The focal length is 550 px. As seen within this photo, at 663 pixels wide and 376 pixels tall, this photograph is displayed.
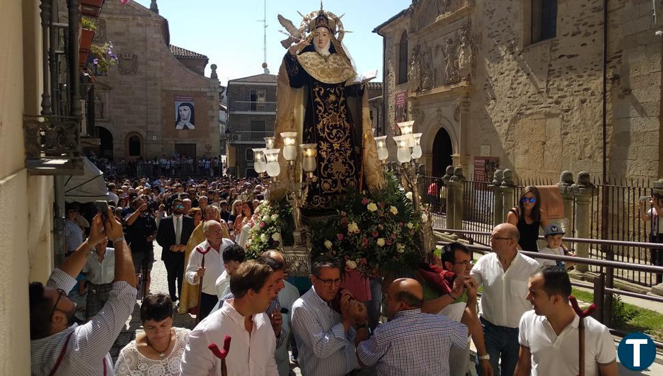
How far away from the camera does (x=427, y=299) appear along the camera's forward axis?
450 centimetres

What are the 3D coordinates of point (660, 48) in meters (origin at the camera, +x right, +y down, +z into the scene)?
(7.74, -3.27, 12.91)

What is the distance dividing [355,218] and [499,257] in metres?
1.56

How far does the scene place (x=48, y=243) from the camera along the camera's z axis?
6500 mm

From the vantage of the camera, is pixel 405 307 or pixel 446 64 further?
pixel 446 64

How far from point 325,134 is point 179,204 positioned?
3.99 metres

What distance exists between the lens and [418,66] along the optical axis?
82.9ft

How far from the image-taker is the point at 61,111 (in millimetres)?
4906

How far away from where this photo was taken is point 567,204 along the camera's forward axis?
11758 millimetres

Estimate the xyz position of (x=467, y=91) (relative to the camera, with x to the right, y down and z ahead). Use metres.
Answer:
(5.28, -3.72, 21.28)

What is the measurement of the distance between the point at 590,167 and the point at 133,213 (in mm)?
12329

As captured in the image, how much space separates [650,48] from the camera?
13.2 metres

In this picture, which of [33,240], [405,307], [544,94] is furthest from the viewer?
[544,94]

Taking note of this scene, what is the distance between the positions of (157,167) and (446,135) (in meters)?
20.5

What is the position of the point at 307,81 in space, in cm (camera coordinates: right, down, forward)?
(-28, -125, 642)

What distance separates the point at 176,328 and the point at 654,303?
860 centimetres

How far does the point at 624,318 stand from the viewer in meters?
7.52

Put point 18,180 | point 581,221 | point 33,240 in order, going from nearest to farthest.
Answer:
point 18,180 < point 33,240 < point 581,221

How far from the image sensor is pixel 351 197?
20.0ft

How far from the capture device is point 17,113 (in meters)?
3.52

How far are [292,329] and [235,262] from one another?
4.08 feet

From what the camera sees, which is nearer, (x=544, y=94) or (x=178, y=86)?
(x=544, y=94)

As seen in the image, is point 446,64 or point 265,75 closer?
point 446,64
